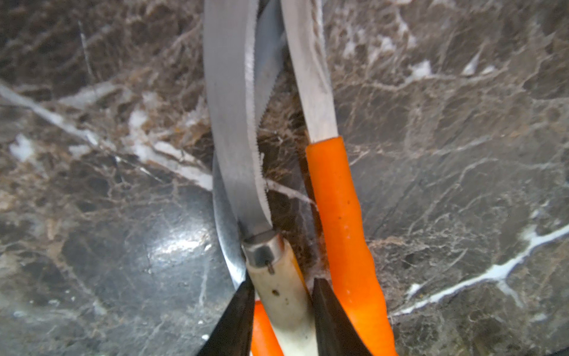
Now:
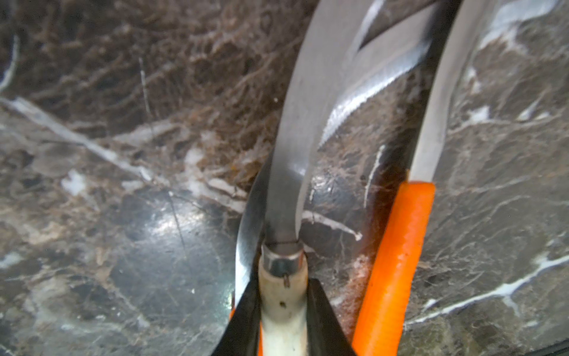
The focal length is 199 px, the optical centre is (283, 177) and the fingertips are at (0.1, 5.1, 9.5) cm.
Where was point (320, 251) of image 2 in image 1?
[281, 224]
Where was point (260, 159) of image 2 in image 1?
[204, 120]
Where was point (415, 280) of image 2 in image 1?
[391, 259]
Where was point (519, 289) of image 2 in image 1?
[513, 272]
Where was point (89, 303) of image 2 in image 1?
[42, 285]
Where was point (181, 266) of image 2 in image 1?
[134, 241]
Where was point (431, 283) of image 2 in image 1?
[410, 264]
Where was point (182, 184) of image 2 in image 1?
[128, 148]
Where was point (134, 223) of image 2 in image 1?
[83, 192]
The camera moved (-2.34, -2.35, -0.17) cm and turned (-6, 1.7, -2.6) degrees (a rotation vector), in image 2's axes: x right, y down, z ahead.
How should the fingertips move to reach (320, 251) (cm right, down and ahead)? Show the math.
In image 1: (281, 224)
Lens distortion: small
Without the rotation = (281, 224) rotated by (6, -1.7, 2.6) degrees = (274, 202)
Shift in y = 202 - 251 = -49 px
Pixels from centre = 202 - 177 = 25 px
Depth = (focal length * move down - pixels from centre * move ahead) / shift = (199 * (-2.35) - 25 * (-0.17)) / (-49) = (-467.65 - (-4.25)) / (-49) = -463.4 / (-49) = 9.5 cm
Right of the camera: about 1.8 cm
Down from the camera: about 3.3 cm
Offset = (right, down, depth) - fingertips = (1.8, 3.3, 9.5) - (0.1, 5.1, 9.5) = (1.7, -1.8, 0.0) cm
Between the fingers? maybe
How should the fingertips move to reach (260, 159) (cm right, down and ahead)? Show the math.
In image 1: (204, 120)
Lens distortion: small
Without the rotation = (204, 120) rotated by (6, -1.7, 2.6) degrees = (197, 92)
Shift in y = 92 - 159 = -67 px
Pixels from centre = 92 - 177 = -85 px
Depth = (focal length * move down - pixels from centre * move ahead) / shift = (199 * (-2.35) - (-85) * (-0.17)) / (-67) = (-467.65 - 14.45) / (-67) = -482.1 / (-67) = 7.2 cm
Right of the camera = (x - centre x) * depth / focal length = (260 - 283) * 7.2 / 199 = -0.8 cm
Down from the camera = (y - centre y) * depth / focal length = (159 - 177) * 7.2 / 199 = -0.7 cm
Offset = (right, down, depth) - fingertips = (-0.8, -0.7, 7.2) - (0.1, 5.1, 9.5) = (-0.9, -5.8, -2.3) cm
Between the fingers? no
